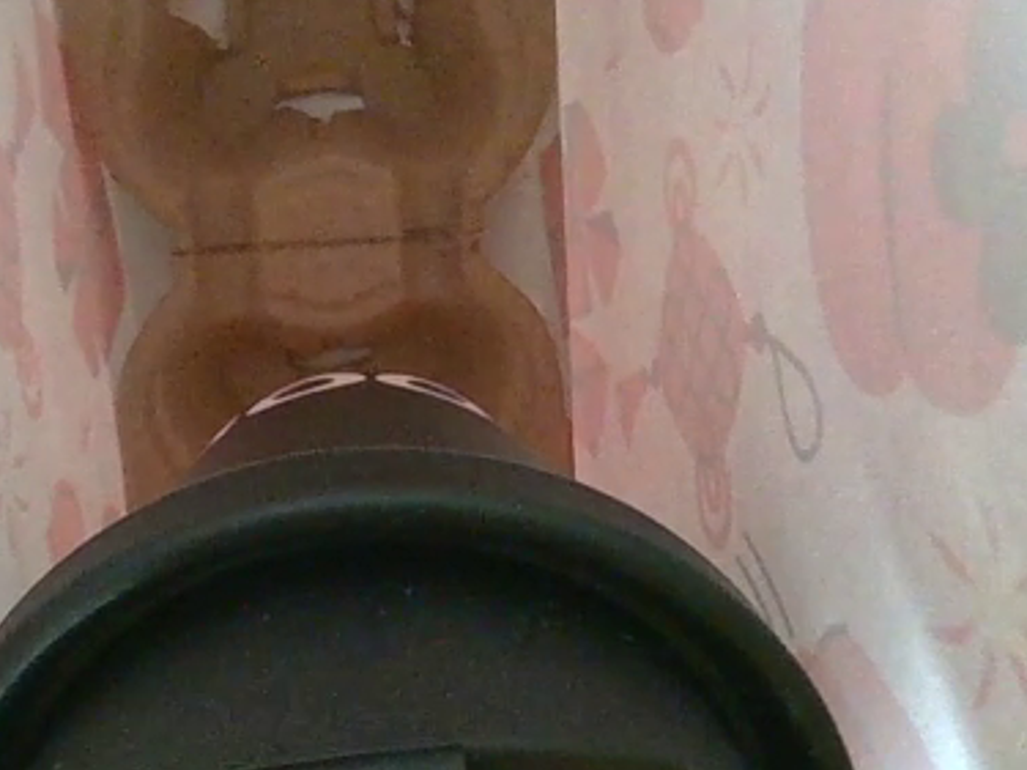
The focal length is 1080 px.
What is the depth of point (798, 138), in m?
0.134
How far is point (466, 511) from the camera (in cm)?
8.6
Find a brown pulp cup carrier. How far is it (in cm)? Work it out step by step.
Pixel: (321, 132)
Edge pixels: (106, 157), (533, 138)
Size in pixels = sqrt((533 - 106)^2 + (157 - 138)^2) = 427 px
Physical size: about 9.4 cm
Distance = focal length * physical size / size in pixels = 1080 * 9.4 / 427 = 23.8 cm
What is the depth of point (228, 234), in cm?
24.3
